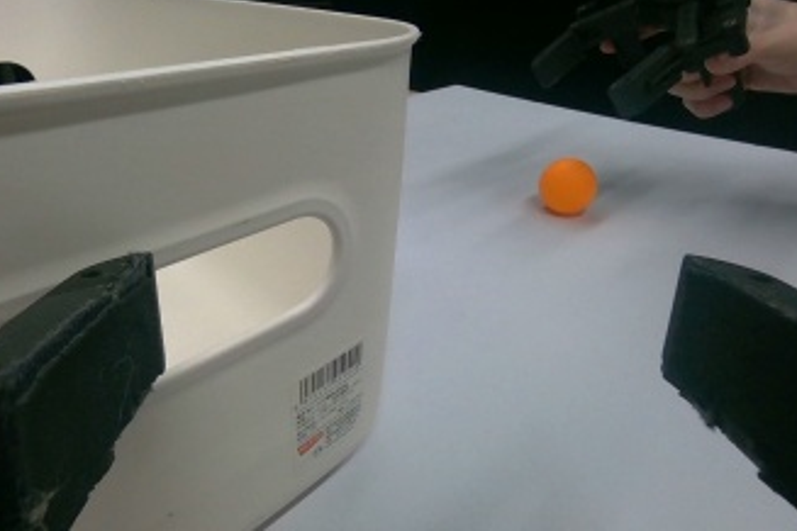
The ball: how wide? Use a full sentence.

The estimated width of the ball is 0.040m.

